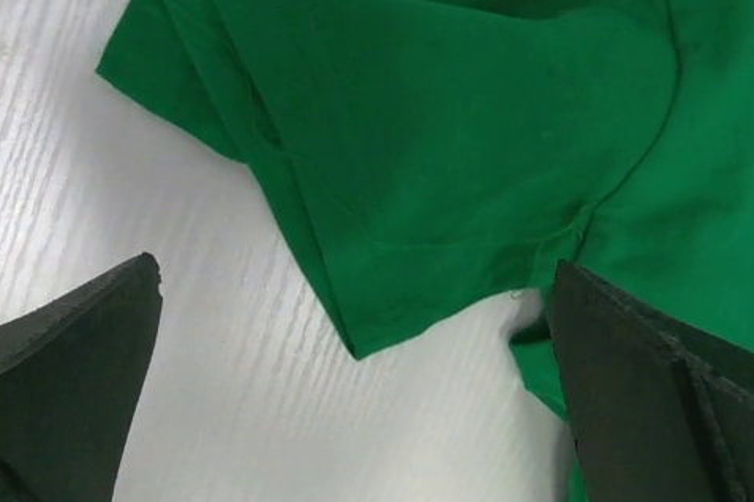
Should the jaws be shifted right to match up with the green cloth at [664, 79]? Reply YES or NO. YES
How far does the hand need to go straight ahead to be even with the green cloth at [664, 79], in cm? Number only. 8.6
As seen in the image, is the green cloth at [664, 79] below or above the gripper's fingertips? above
